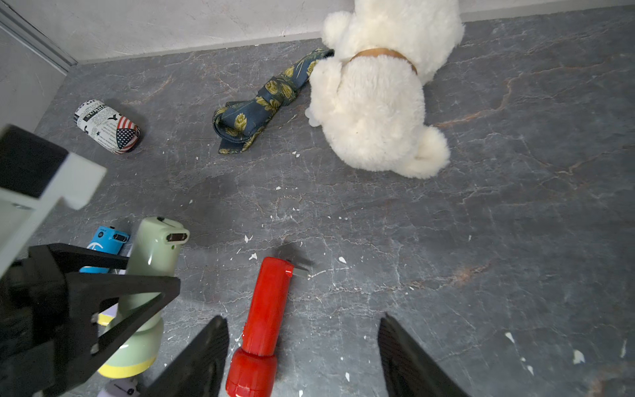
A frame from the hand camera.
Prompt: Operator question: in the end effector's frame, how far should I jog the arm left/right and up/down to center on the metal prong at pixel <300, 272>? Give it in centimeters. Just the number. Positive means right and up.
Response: (-0.8, -8.6)

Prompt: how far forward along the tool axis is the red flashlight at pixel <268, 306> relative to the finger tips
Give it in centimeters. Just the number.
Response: 9.3

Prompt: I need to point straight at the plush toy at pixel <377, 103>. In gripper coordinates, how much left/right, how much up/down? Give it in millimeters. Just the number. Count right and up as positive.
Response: (62, 71)

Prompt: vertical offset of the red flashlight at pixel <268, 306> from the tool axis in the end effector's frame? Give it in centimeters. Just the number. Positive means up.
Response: -10.4

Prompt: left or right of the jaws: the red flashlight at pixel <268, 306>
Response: left

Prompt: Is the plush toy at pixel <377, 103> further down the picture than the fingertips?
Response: no

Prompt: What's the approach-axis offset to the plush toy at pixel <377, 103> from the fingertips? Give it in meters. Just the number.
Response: 0.148

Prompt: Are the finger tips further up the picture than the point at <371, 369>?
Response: yes

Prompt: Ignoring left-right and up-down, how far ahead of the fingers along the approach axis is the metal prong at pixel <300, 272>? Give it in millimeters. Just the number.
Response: 121

